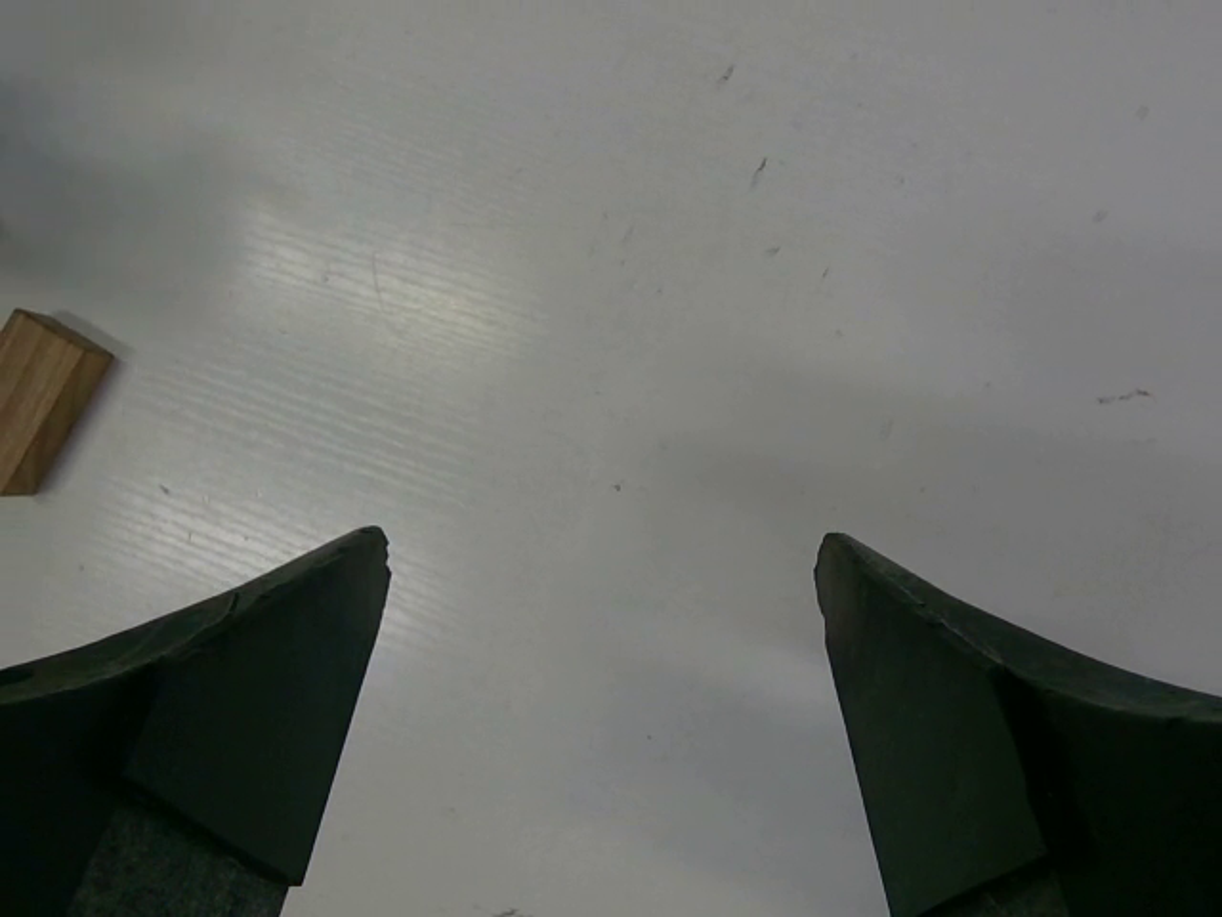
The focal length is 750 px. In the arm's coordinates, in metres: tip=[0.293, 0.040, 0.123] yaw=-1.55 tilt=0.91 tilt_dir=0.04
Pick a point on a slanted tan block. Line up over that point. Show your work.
Slanted tan block: at (52, 367)
Going straight down, the gripper lands at: (625, 517)
Gap right in the picture: about -0.197 m
Gap up in the picture: about 0.052 m
Picture right, in the arm's axes = (cos(yaw), sin(yaw)) = (cos(-1.55), sin(-1.55)) = (0.021, -1.000)
Picture up, in the arm's axes = (-sin(yaw), cos(yaw)) = (1.000, 0.021)
Move = gap right * picture right + gap up * picture up = -0.197 * (0.021, -1.000) + 0.052 * (1.000, 0.021) = (0.048, 0.198) m
Target = tip + move = (0.293, 0.040) + (0.048, 0.198) = (0.341, 0.238) m
Length of the move = sqrt(0.048^2 + 0.198^2) = 0.204 m
Lined up before the move (within 0.02 m)? 0.204 >= 0.02, so no
